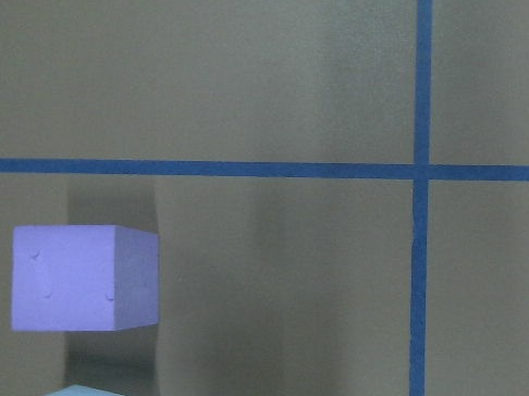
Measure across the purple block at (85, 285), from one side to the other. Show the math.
Actual size ≈ 5.9 cm
Edge pixels: (85, 225), (85, 330)
Apparent size = 330 - 225 = 105 px
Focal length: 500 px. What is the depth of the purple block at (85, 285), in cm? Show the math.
Depth = focal length · actual size / apparent size = 500 · 5.9 / 105 = 28.1 cm
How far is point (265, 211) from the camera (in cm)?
33.8
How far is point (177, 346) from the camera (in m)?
0.339
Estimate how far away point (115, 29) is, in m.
0.352
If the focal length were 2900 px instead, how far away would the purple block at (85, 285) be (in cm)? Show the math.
Depth = focal length · actual size / apparent size = 2900 · 5.9 / 105 = 163.0 cm
